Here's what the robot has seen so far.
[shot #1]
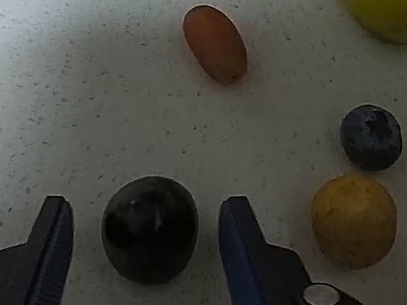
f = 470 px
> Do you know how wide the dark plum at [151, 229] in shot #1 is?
2.5 cm
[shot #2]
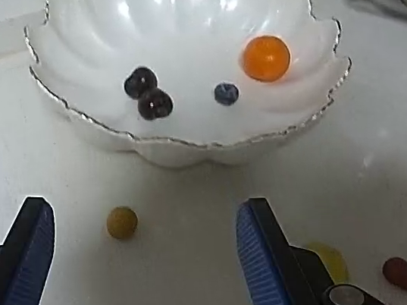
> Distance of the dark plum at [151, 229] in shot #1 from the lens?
11.0 cm
